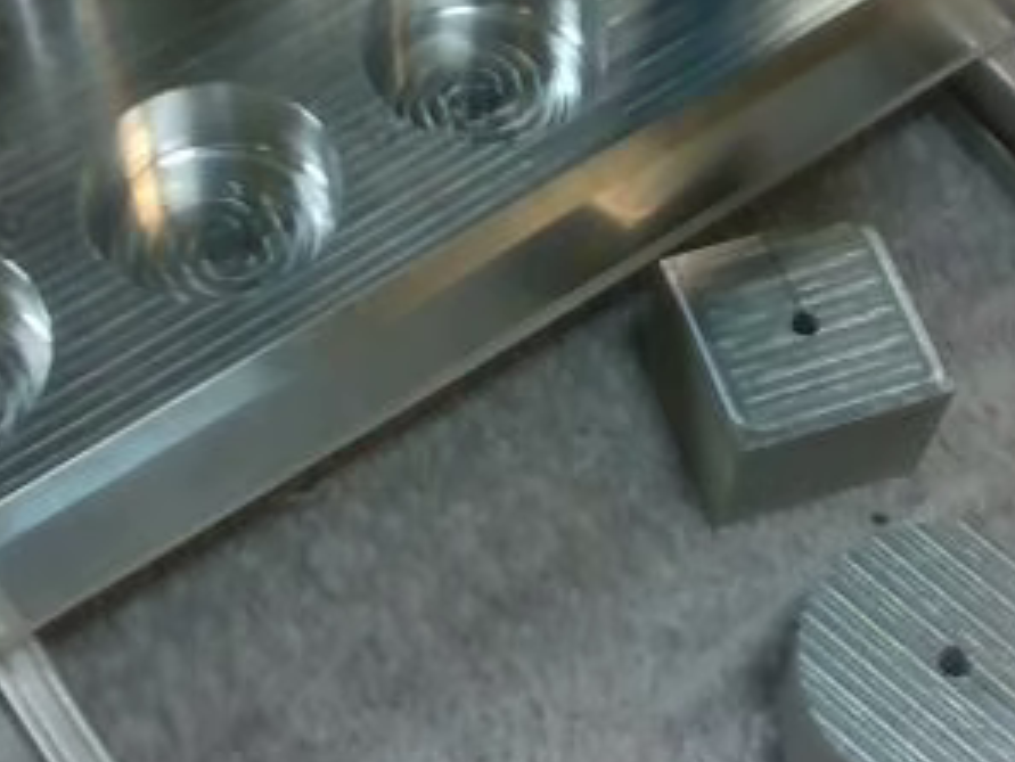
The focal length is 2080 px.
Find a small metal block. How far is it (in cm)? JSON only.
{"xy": [804, 381], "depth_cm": 34.6}
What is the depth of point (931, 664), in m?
0.33
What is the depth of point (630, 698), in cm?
35.0
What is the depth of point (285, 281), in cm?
31.9
